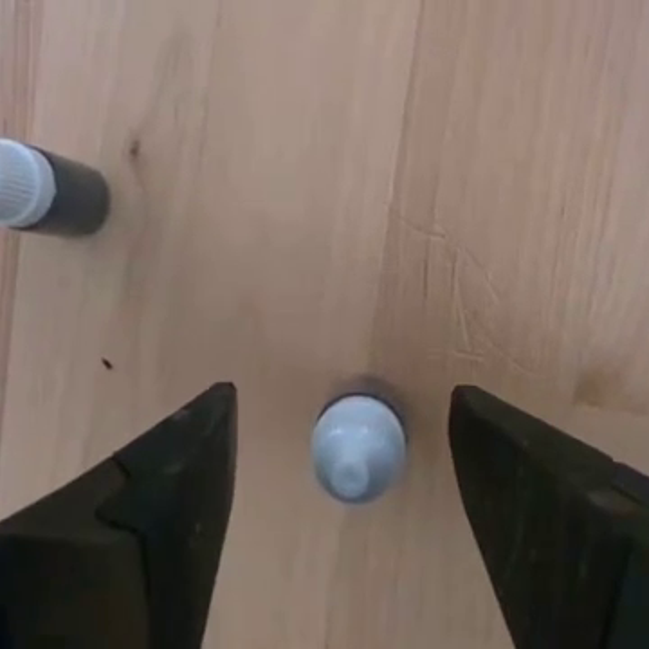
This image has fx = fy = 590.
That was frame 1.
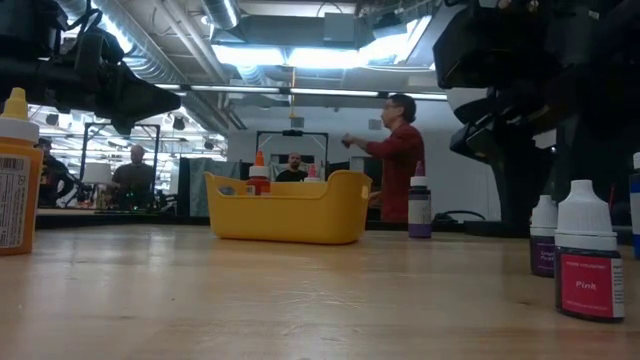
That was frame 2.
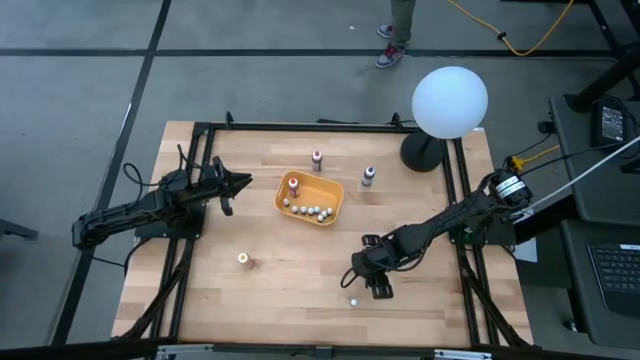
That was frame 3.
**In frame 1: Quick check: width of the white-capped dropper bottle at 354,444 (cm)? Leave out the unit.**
1.7

